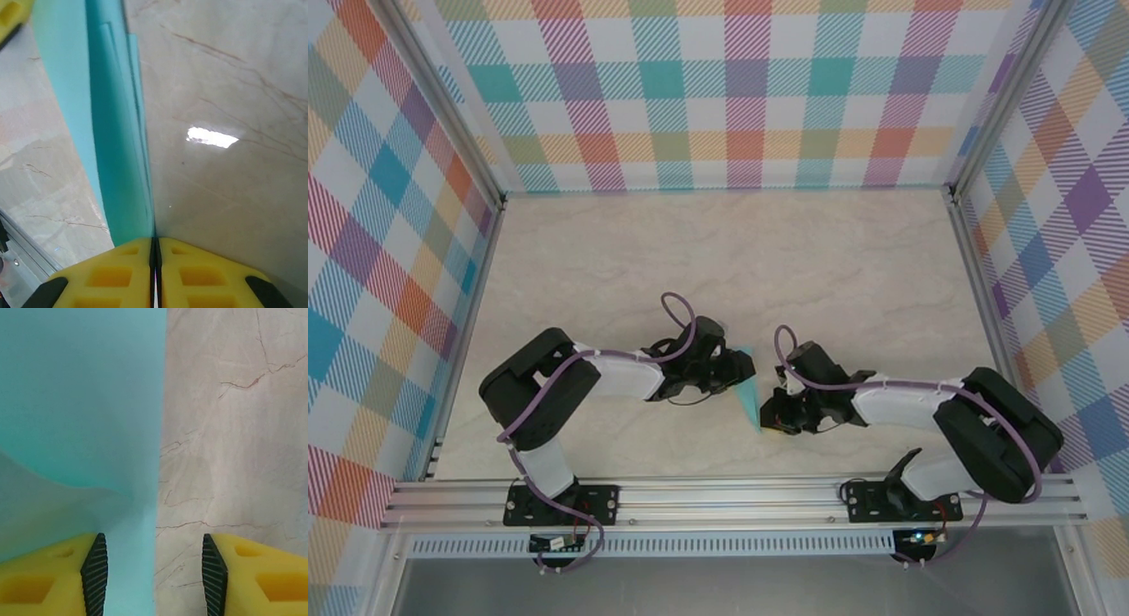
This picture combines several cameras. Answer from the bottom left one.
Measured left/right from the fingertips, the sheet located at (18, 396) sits 3 centimetres to the left.
